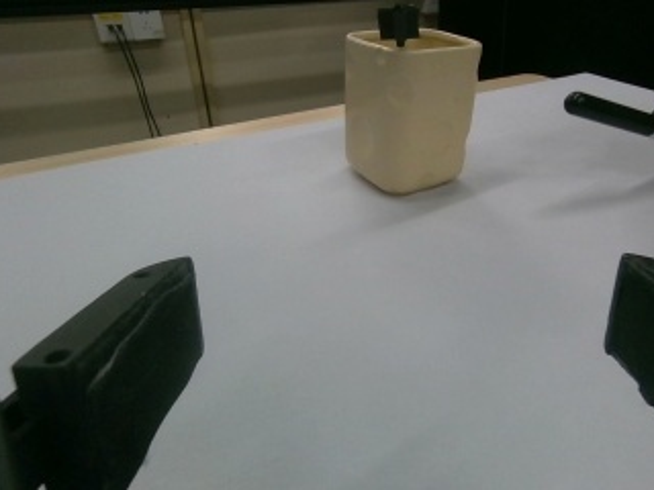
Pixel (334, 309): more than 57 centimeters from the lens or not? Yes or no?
No

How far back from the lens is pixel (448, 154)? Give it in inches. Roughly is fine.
About 13 inches

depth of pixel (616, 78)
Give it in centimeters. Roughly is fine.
About 111 centimeters

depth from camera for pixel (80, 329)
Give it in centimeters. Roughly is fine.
About 7 centimeters

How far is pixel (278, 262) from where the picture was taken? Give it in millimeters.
About 281 millimeters

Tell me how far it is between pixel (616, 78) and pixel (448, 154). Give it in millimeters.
About 1083 millimeters

